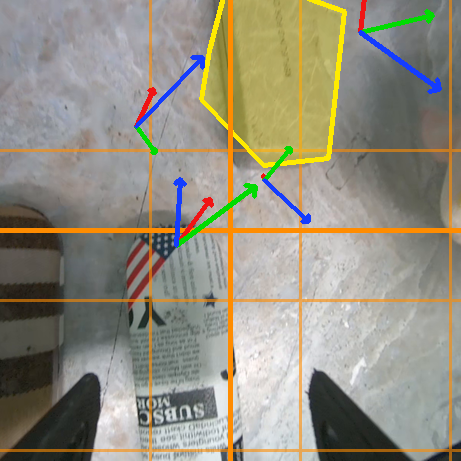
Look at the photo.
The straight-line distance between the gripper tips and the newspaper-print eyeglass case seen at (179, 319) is 55 mm.
